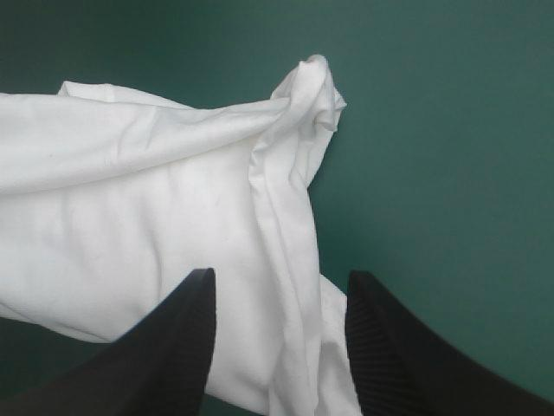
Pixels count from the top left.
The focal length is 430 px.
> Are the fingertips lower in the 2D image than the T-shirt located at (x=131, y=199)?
Yep
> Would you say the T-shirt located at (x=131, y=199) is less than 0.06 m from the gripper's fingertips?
Nope
